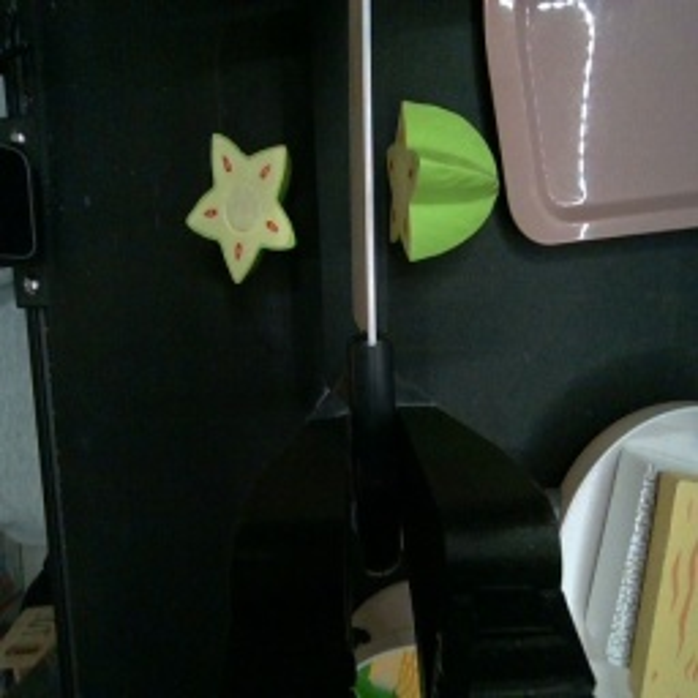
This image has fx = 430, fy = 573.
In this photo, of the point at (205, 126) and the point at (516, 650), the more distant one is the point at (205, 126).
In the real scene, the point at (301, 519) and the point at (205, 126) are separated by 18.7 cm, point to point.
The distance of the point at (516, 650) from the point at (593, 494) is about 15.7 cm.
The z-distance from the camera to the point at (593, 494) is 19.6 cm.
The depth of the point at (151, 661) is 23.4 cm.
Of the point at (301, 519) and the point at (584, 320), the one farther from the camera is the point at (584, 320).
